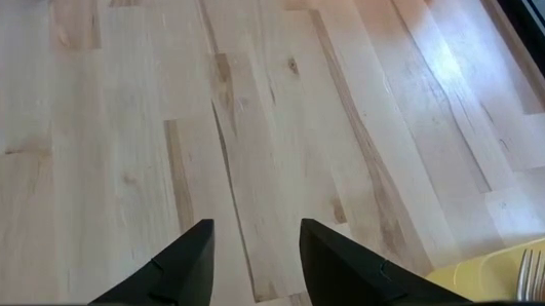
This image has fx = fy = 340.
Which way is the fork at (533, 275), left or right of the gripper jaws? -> right
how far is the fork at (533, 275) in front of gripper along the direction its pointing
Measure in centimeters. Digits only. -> 12.9
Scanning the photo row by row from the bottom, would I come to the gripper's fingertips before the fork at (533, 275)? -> no
